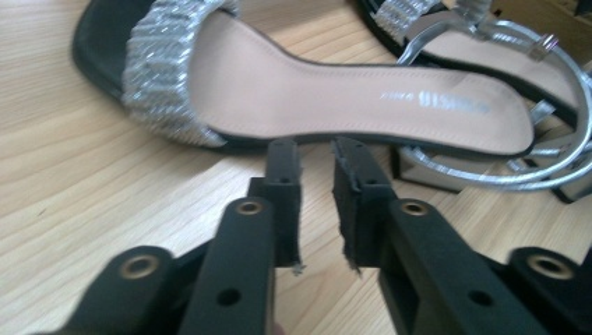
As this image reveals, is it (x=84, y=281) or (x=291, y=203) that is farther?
(x=84, y=281)

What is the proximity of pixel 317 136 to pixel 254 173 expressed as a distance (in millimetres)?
39

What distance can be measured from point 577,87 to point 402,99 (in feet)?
0.46

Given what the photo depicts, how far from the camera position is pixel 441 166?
0.14m

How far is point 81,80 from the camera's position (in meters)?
0.16

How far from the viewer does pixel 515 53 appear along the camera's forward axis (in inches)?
9.21

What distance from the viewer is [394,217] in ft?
0.24

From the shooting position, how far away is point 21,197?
0.422 feet

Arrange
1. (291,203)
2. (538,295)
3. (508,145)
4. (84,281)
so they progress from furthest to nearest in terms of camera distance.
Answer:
(508,145) → (84,281) → (291,203) → (538,295)

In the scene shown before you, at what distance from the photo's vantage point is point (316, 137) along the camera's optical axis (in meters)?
0.15

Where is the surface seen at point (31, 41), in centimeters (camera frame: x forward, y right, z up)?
(16.6, -14.5, 7.0)

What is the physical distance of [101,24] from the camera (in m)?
0.16

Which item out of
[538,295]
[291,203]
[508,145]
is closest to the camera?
[538,295]

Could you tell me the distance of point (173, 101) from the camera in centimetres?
13.0

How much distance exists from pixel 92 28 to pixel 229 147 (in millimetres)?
92

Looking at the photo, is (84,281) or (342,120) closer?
(84,281)

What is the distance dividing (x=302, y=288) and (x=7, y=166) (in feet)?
0.47

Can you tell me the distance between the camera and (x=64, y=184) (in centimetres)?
13.5

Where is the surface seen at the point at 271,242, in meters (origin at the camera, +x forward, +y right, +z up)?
(0.064, -0.005, -0.016)

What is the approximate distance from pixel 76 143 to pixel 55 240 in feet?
0.16

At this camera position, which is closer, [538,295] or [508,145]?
[538,295]

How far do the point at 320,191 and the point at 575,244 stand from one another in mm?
175

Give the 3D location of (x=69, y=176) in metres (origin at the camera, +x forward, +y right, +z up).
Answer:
(0.137, -0.104, -0.004)
